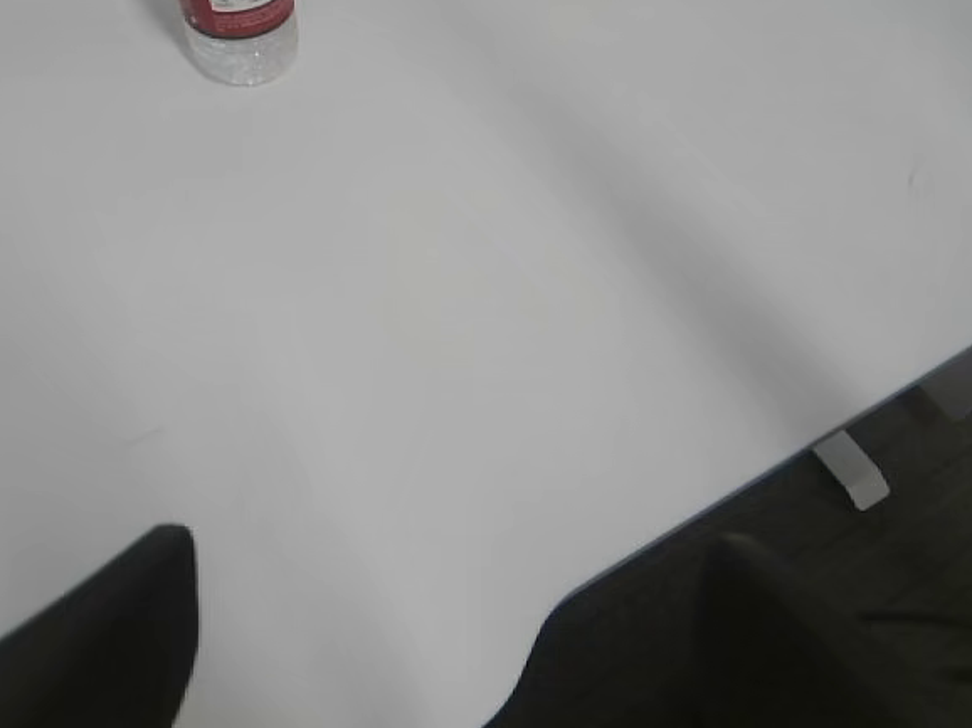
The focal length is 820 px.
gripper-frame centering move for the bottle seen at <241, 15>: left by 12 cm, up by 9 cm
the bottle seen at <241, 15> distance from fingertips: 42 cm
